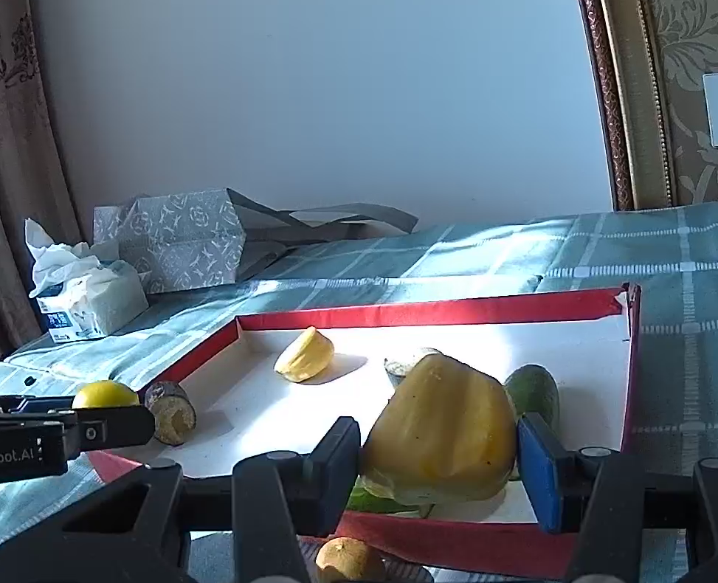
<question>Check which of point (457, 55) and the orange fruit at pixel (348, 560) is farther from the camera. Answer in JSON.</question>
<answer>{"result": "point (457, 55)"}</answer>
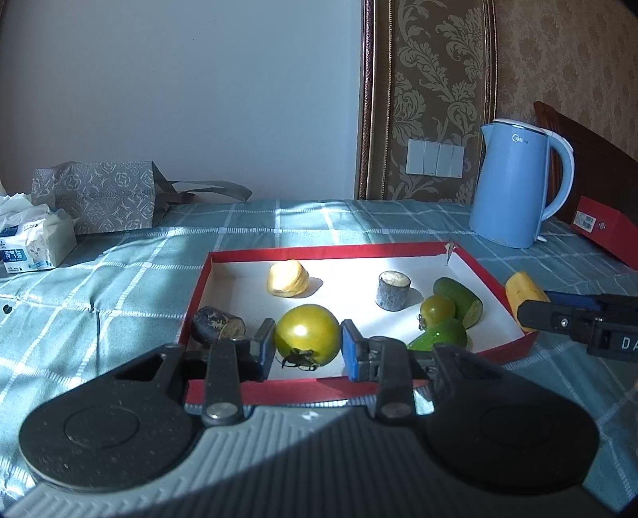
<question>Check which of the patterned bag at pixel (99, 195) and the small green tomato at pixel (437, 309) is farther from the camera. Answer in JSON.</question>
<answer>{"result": "patterned bag"}</answer>
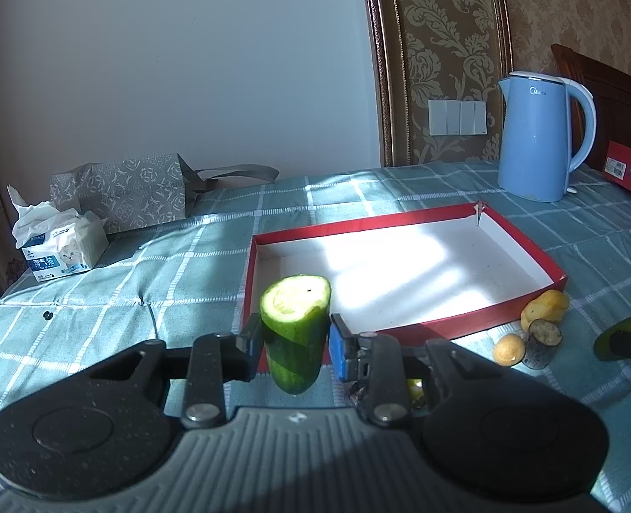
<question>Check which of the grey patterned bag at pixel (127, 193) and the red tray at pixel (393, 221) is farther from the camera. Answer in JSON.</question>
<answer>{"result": "grey patterned bag"}</answer>
